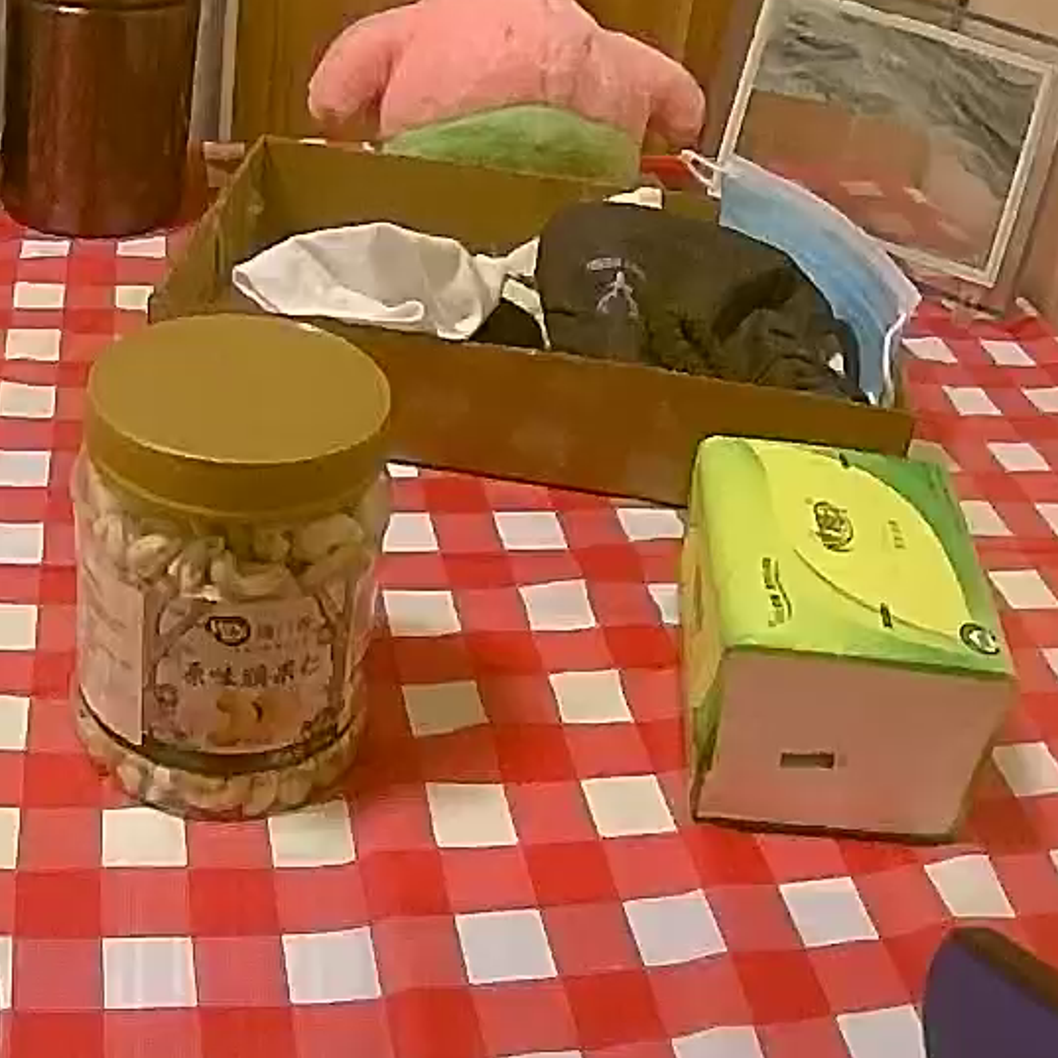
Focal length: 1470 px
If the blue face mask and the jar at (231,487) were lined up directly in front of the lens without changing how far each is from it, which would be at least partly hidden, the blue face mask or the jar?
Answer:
the blue face mask
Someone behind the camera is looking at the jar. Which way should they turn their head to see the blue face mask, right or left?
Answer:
right
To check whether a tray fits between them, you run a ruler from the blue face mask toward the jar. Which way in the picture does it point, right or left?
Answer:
left
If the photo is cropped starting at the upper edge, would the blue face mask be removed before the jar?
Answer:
yes
